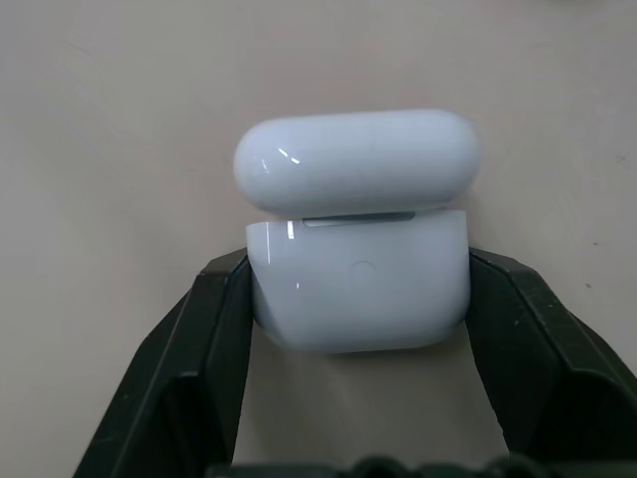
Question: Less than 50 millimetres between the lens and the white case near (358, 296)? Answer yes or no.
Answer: no

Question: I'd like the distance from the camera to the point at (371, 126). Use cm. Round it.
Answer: 7 centimetres, roughly.

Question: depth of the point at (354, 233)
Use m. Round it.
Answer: About 0.08 metres from the camera.

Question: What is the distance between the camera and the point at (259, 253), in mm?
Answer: About 84 millimetres.

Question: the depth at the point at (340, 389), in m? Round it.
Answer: Depth: 0.09 metres.

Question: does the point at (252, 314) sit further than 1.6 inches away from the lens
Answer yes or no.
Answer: yes

